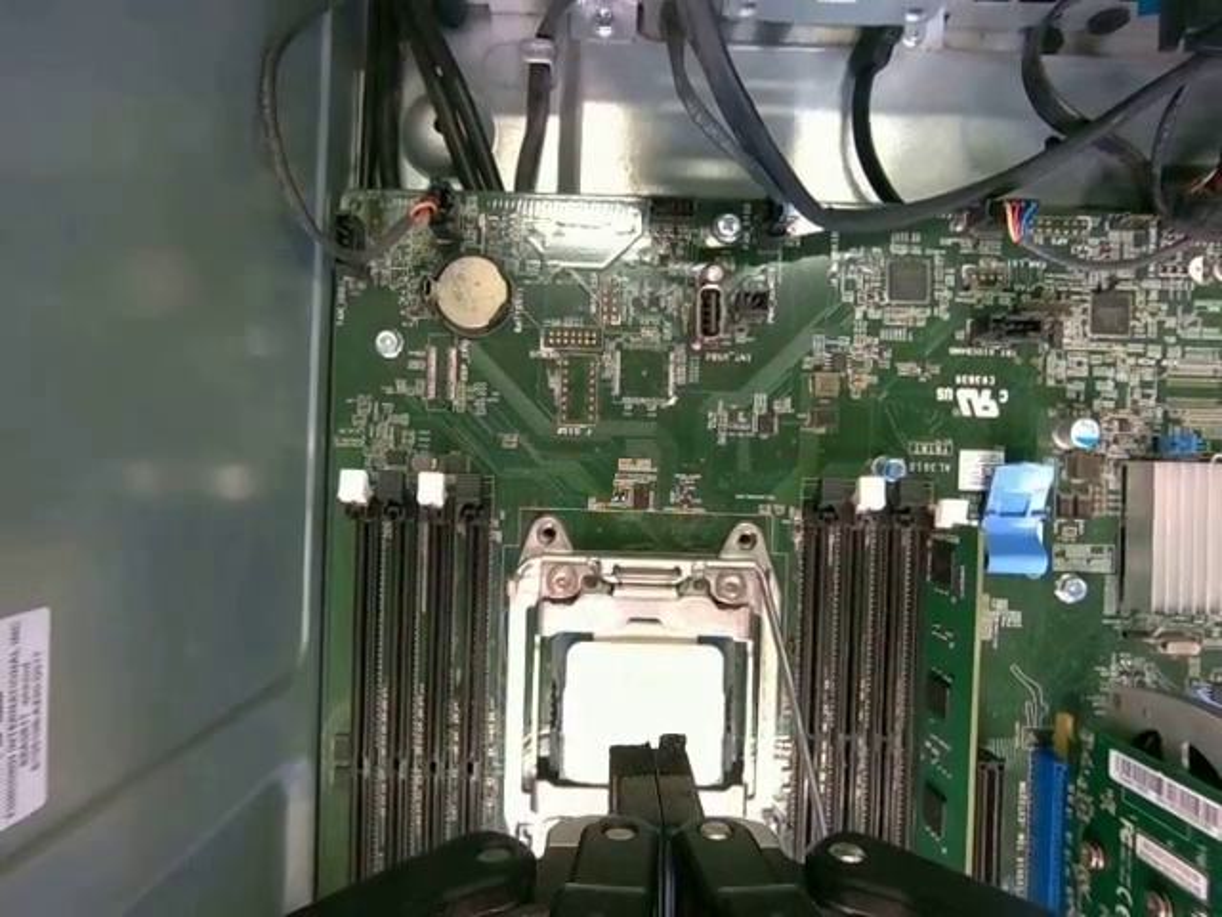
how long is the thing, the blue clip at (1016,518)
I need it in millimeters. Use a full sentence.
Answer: In real life, the blue clip at (1016,518) is about 31 mm long.
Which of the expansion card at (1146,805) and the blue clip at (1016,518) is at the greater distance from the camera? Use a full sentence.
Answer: Measured from the camera, the farther of the expansion card at (1146,805) and the blue clip at (1016,518) is the blue clip.
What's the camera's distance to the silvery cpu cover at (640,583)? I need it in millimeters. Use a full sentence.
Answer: Measured from the camera, the silvery cpu cover at (640,583) is 208 mm away.
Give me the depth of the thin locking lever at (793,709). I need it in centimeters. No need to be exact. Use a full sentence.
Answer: Relative to the camera, the thin locking lever at (793,709) sits at a depth of 21 cm.
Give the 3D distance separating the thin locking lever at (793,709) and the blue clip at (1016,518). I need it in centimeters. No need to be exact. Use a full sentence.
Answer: Measured in 3D, the distance from the thin locking lever at (793,709) to the blue clip at (1016,518) is 8 cm.
